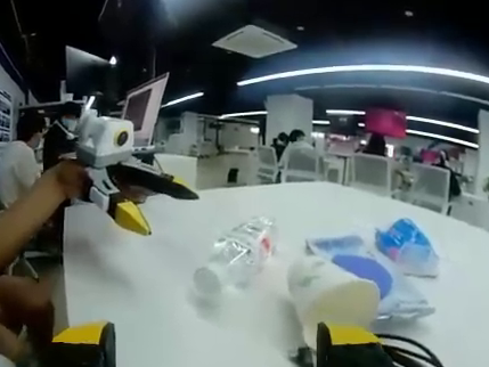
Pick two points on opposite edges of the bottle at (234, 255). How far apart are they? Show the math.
Actual size ≈ 6.0 cm
Edges: (219, 238), (253, 275)
Size in the image = √((253 − 219)² + (275 − 238)²) = 50 px
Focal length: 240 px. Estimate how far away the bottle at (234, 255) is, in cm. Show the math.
Distance = focal length × actual size ÷ size in the image = 240 × 6.0 ÷ 50 = 28.8 cm
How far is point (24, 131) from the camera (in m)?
1.196
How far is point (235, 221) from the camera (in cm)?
50.7
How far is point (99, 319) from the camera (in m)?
0.205
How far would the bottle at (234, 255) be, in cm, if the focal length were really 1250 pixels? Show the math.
Distance = focal length × actual size ÷ size in the image = 1250 × 6.0 ÷ 50 = 150.0 cm
